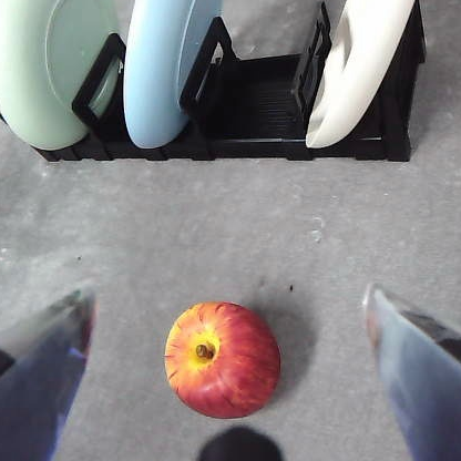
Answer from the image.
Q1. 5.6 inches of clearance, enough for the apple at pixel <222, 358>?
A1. Yes.

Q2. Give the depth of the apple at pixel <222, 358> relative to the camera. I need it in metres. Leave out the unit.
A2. 0.294

